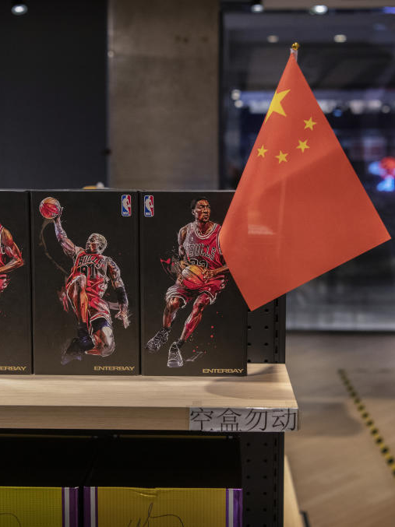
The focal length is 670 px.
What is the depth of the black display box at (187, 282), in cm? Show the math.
Edge pixels: (191, 191), (195, 375)
Real size ≈ 32.9 cm
Size in the image = √((195 − 191)² + (375 − 191)²) = 184 px
Distance from the camera = focal length × real size ÷ size in the image = 670 × 32.9 ÷ 184 = 119.8 cm
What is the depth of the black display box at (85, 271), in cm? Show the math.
Edge pixels: (84, 189), (86, 374)
Real size ≈ 33.0 cm
Size in the image = √((86 − 84)² + (374 − 189)²) = 185 px
Distance from the camera = focal length × real size ÷ size in the image = 670 × 33.0 ÷ 185 = 119.5 cm
